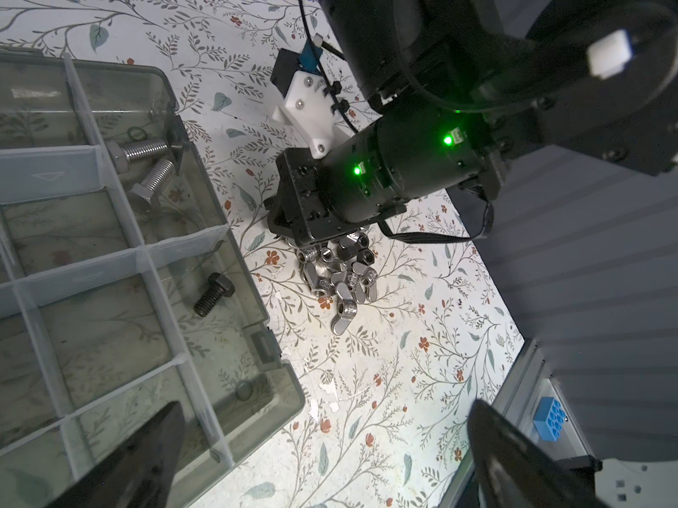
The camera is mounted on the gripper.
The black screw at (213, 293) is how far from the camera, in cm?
roughly 24 cm

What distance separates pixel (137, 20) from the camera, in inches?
roughly 12 in

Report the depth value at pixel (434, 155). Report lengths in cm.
roughly 16 cm

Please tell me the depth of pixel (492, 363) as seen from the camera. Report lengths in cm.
roughly 47 cm

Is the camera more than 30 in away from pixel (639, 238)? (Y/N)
N

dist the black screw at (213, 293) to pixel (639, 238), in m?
roughly 0.58 m

